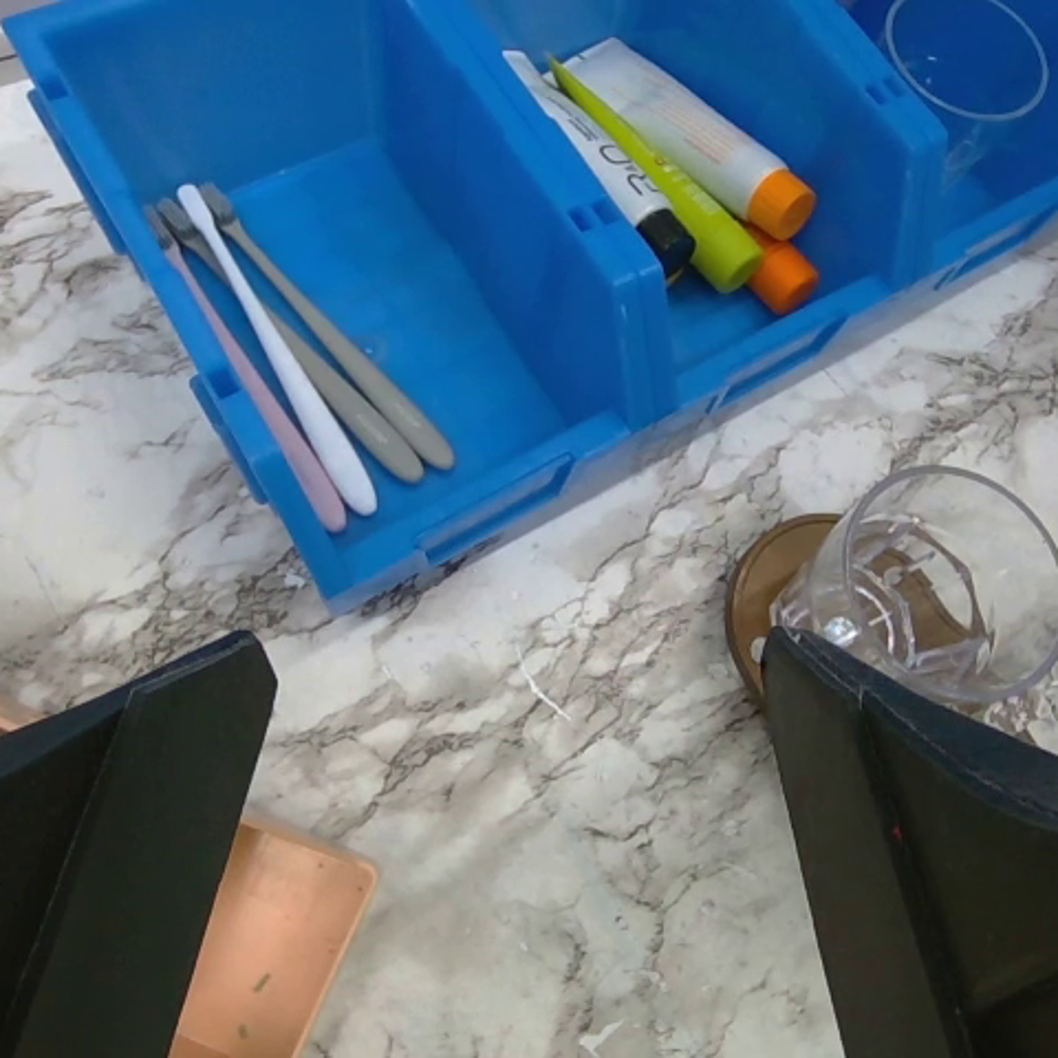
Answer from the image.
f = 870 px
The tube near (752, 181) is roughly 1.2 inches across.
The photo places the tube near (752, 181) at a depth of 16.0 inches.
